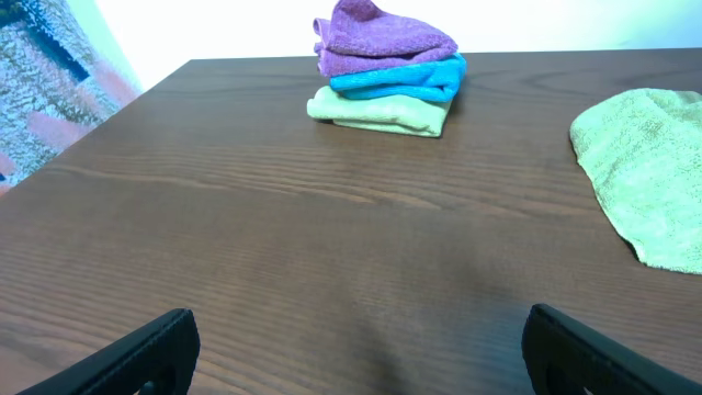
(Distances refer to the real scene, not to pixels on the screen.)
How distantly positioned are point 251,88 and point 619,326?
52.5cm

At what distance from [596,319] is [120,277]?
367 mm

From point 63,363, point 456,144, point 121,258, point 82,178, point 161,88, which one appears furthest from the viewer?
point 161,88

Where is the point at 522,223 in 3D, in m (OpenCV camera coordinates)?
(0.139, 0.021, 0.293)

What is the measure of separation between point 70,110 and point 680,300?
3.044 ft

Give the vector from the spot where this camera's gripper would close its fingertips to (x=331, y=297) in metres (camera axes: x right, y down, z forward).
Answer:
(-0.015, 0.040, 0.169)

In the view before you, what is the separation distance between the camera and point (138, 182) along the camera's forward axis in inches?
15.89

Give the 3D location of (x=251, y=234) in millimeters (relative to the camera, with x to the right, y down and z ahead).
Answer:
(-92, 32, 322)

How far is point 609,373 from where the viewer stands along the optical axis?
0.199 feet

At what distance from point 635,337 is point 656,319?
0.069 ft

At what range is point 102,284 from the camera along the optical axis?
301 millimetres

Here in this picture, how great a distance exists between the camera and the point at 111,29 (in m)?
0.731

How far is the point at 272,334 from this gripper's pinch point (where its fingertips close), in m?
0.175

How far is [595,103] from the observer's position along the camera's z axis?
406 mm

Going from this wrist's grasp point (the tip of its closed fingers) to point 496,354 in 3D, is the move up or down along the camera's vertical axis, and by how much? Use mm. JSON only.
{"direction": "down", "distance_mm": 64}

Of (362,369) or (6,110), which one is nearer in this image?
(362,369)

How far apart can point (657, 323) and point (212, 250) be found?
0.331 m

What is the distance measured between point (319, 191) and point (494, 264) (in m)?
0.173

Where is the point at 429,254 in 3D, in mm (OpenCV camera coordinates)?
(60, 44, 283)

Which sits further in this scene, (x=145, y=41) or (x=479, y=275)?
(x=145, y=41)

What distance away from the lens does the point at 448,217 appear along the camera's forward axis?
0.307 meters

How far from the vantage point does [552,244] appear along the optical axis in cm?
27.4

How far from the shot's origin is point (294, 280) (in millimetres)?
280

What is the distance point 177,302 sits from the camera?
0.278m

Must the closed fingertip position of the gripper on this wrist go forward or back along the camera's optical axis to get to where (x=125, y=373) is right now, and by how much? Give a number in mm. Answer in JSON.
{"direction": "back", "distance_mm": 23}

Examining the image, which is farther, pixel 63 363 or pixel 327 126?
pixel 327 126

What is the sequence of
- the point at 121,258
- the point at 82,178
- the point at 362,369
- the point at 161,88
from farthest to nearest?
the point at 161,88
the point at 82,178
the point at 121,258
the point at 362,369
